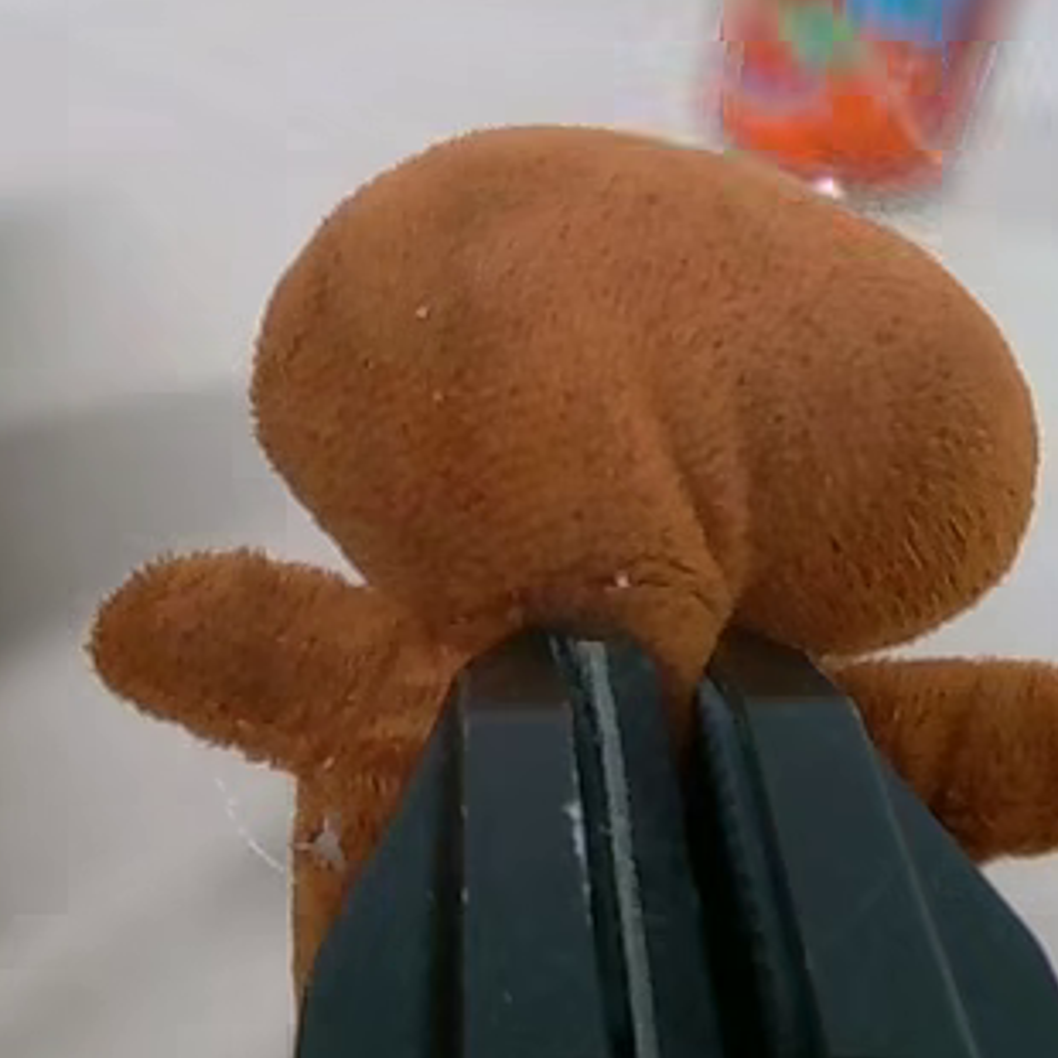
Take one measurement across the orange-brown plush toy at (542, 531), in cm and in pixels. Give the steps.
True size ~ 8.0 cm
Endpoints: (104, 610), (1034, 443)
Size in the image = sqrt((1034 - 104)**2 + (610 - 443)**2) = 945 px
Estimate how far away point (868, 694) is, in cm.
10.4
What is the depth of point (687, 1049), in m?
0.061
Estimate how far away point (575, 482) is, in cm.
9.8
